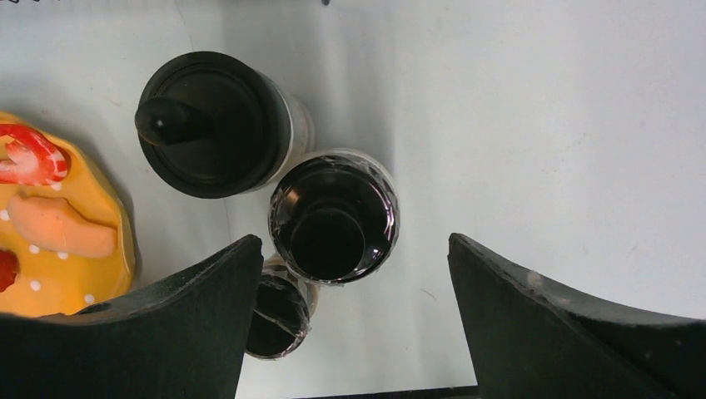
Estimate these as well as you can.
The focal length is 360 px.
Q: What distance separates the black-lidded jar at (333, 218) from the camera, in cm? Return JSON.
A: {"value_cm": 12.0}
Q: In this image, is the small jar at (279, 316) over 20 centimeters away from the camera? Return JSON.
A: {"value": false}
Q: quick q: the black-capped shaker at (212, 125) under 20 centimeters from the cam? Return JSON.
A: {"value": true}
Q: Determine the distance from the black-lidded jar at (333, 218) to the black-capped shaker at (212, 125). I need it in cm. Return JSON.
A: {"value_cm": 6.5}
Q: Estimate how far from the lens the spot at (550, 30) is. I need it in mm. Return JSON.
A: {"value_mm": 241}
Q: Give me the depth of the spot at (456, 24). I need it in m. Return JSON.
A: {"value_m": 0.242}
